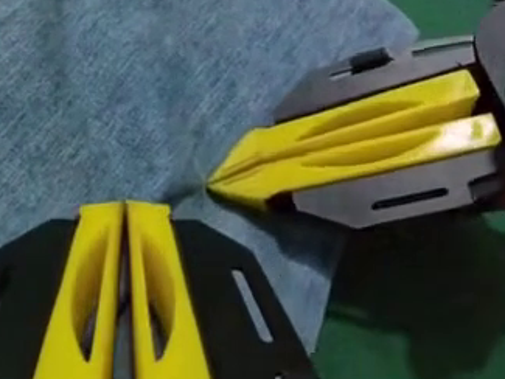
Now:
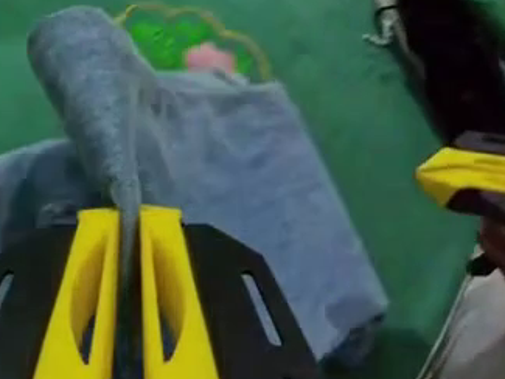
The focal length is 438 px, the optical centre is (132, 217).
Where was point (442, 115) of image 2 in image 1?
out of view
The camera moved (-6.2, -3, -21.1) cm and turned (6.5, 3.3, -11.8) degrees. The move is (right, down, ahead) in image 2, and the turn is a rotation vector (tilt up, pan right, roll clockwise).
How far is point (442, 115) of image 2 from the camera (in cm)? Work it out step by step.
In image 1: out of view, so can't triangulate
Depth by eye ~ 79.2 cm
